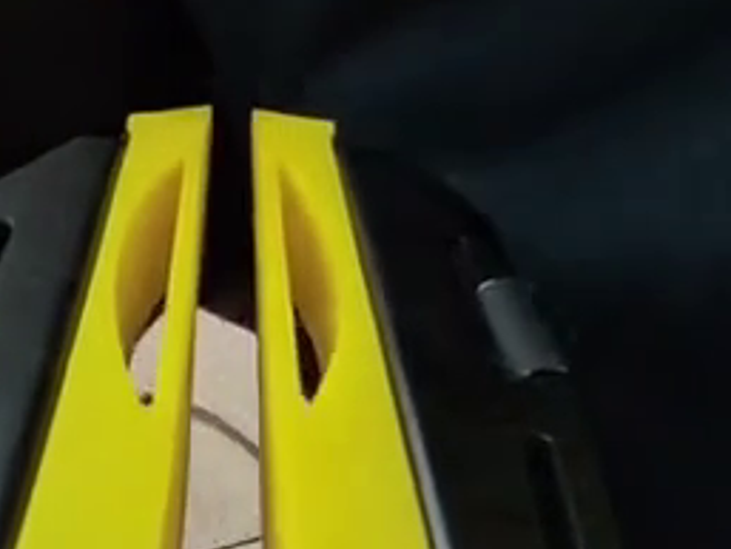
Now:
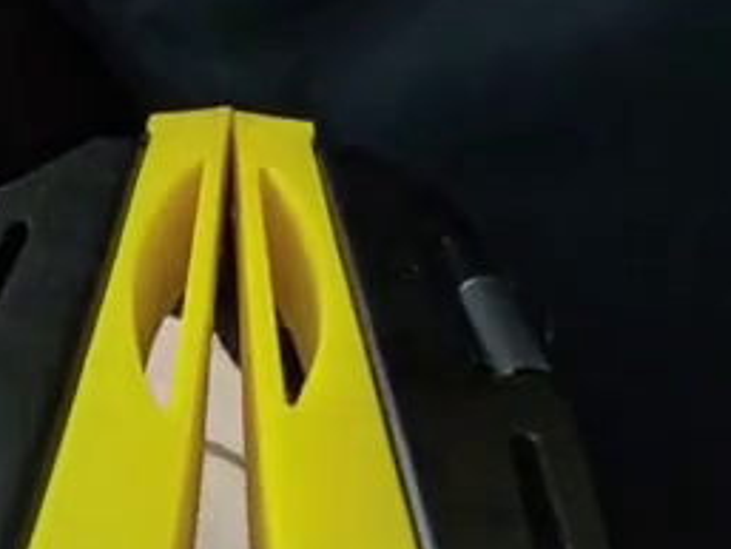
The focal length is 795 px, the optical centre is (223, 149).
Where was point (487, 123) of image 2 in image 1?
[672, 323]
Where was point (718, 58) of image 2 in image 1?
out of view
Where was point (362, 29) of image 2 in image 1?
[551, 177]
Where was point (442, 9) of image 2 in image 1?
[648, 176]
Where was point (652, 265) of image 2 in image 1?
out of view
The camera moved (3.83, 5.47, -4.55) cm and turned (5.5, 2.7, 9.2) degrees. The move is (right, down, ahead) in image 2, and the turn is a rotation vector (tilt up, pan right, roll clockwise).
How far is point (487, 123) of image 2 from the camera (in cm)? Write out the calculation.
Same point in image 1: (672, 323)
Lens distortion: too large to triangulate
Depth by eye ≈ 24.1 cm
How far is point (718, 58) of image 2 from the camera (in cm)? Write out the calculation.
Same point in image 1: out of view, so can't triangulate
Depth by eye ≈ 21.3 cm
